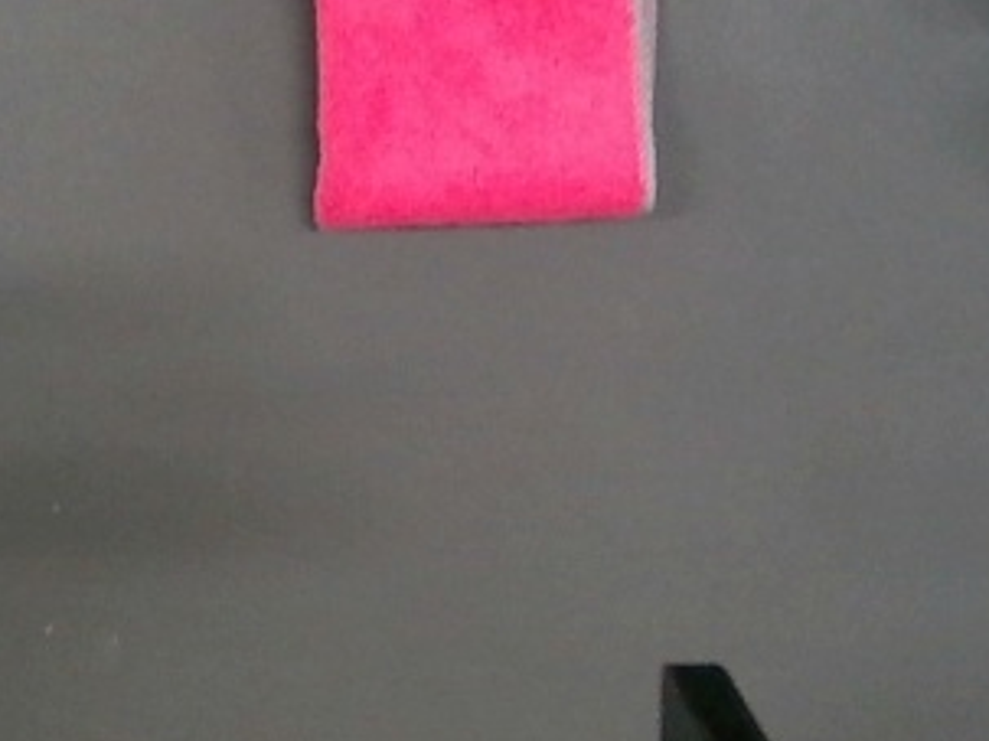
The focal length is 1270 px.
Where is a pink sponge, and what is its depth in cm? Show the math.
Pixel: (487, 11)
Edges: (318, 50), (651, 50)
Span in pixels = 651 - 318 = 333 px
Real span ~ 11.6 cm
Distance from the camera = focal length * real span / span in pixels = 1270 * 11.6 / 333 = 44.2 cm
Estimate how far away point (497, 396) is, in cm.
48.3
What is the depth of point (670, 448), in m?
0.485
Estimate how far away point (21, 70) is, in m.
0.464
